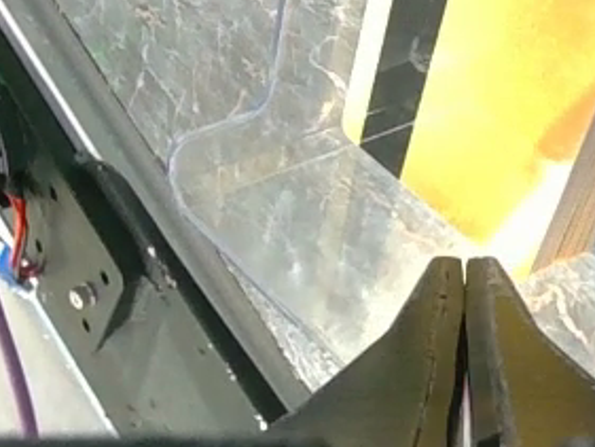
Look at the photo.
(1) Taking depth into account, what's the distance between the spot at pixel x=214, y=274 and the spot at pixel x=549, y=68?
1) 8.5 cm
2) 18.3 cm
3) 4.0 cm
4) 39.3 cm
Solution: 2)
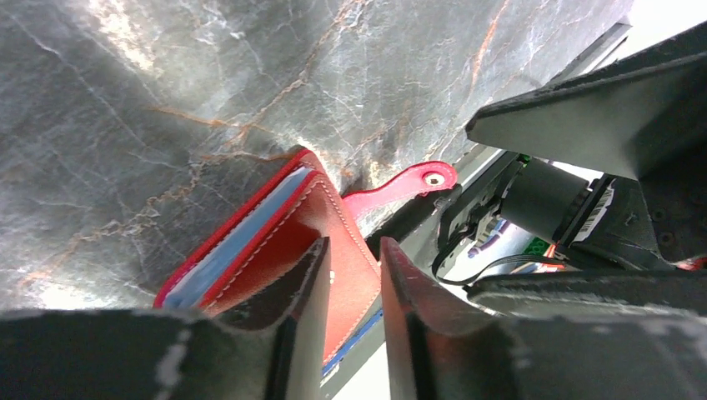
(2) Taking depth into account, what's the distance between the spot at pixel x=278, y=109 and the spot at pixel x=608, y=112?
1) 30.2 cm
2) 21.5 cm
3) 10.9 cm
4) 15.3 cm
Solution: 3)
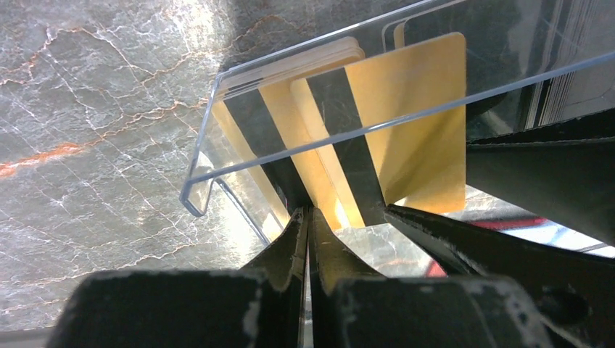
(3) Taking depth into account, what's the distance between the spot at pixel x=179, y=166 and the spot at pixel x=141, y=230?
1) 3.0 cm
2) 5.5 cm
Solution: 2)
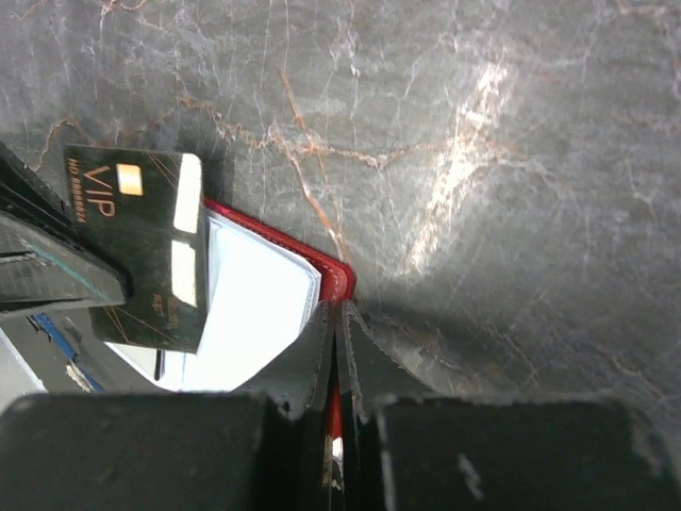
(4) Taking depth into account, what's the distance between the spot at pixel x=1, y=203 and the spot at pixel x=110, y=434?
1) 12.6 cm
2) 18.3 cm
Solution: 2)
